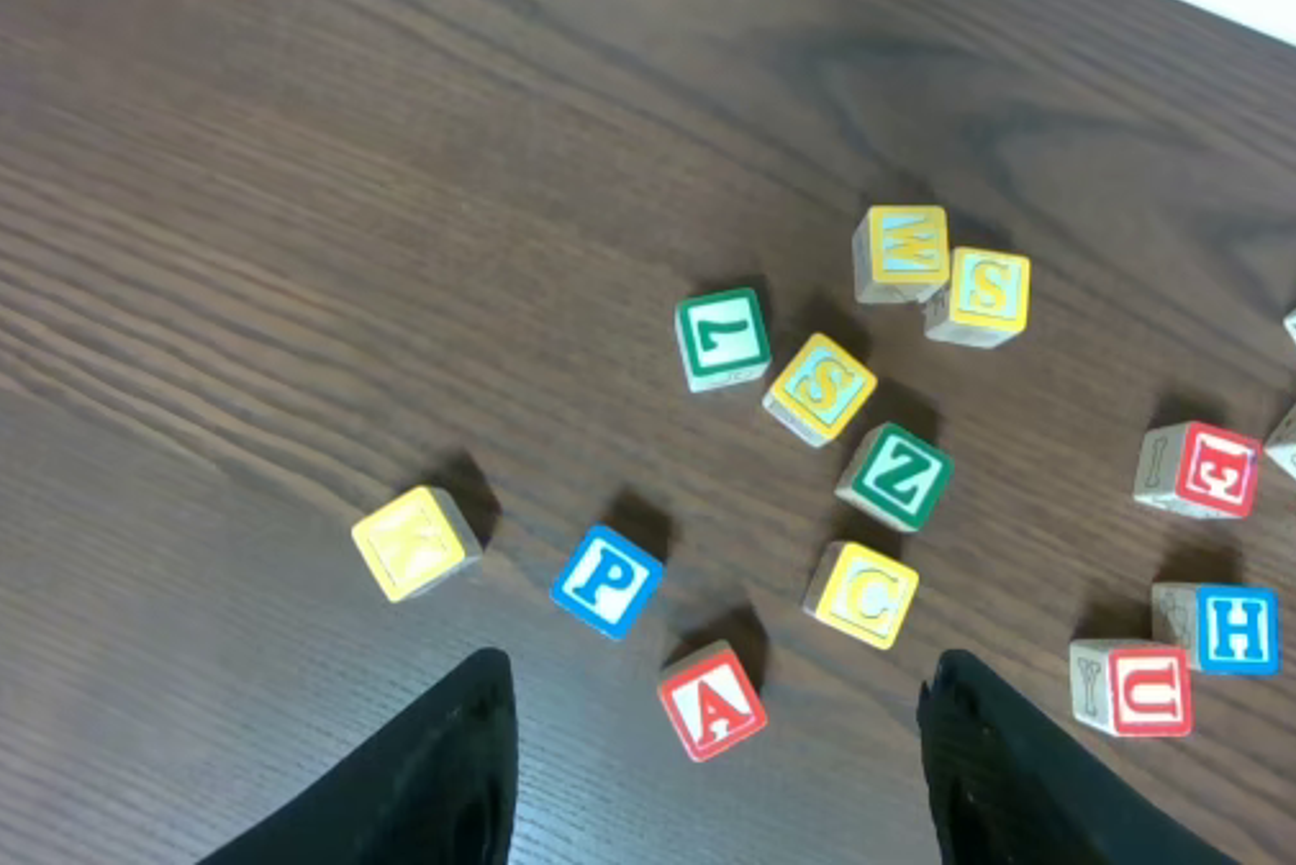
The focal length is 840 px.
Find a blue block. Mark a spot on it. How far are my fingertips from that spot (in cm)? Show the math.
Where the fingertips would meet: pixel (705, 699), depth ~ 9.5 cm
Blue block: pixel (609, 581), depth ~ 29.3 cm
Forward = object depth - fingertip depth = 29.3 - 9.5 = 19.8 cm
Right of the fingertips ~ -3.6 cm
Down from the fingertips ~ 2.8 cm
Straight-line distance = sqrt(forward**2 + right**2 + down**2) = sqrt(19.8**2 + (-3.6)**2 + 2.8**2) = 20.3 cm
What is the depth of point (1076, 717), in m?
0.32
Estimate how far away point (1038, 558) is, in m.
0.33
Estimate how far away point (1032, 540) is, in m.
0.33
